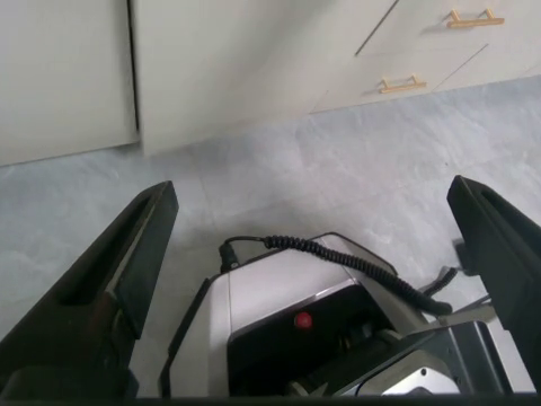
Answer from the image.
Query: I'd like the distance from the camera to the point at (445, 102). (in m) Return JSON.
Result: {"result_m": 1.221}
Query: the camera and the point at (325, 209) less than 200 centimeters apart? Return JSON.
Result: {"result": true}
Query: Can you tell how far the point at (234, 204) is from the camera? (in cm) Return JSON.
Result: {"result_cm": 86.6}
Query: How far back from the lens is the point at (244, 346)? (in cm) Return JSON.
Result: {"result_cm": 55.9}
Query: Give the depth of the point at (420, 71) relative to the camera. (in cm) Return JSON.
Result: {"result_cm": 86.9}
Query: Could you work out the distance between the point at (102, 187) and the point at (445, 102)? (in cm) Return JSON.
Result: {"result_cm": 109.1}
